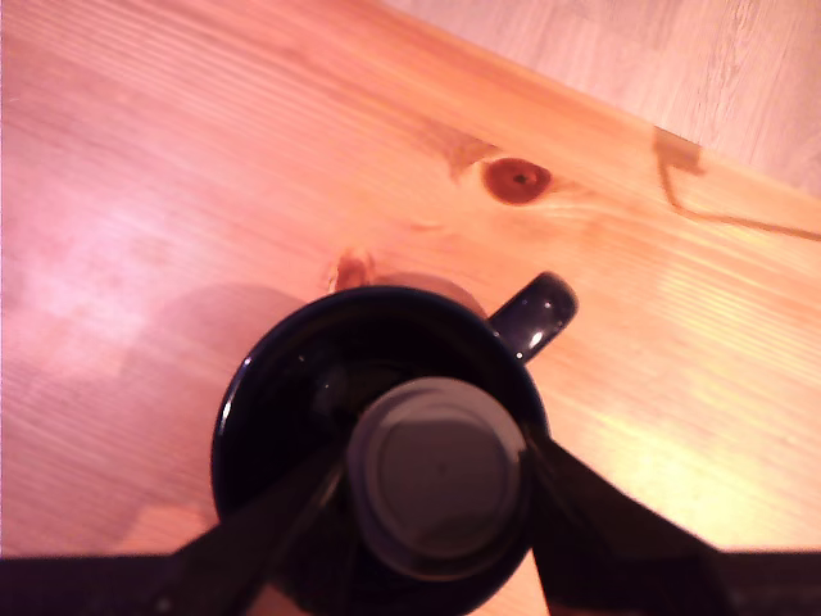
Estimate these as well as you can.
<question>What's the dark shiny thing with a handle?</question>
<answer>It's a dark, glossy mug.</answer>
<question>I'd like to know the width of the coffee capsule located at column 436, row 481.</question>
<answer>~3.2 centimeters.</answer>
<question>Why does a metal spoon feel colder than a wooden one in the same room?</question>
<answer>Metal conducts heat away from your hand faster than wood does.</answer>
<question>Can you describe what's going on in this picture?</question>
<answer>A dark gripper is holding a small round greyish object over a dark, glossy mug. The mug stands on a pale wooden surface with visible grain and knots. A lighter wood-look surface shows in the top right corner.</answer>
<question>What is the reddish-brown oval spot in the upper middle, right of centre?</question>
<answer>A knot in the wood</answer>
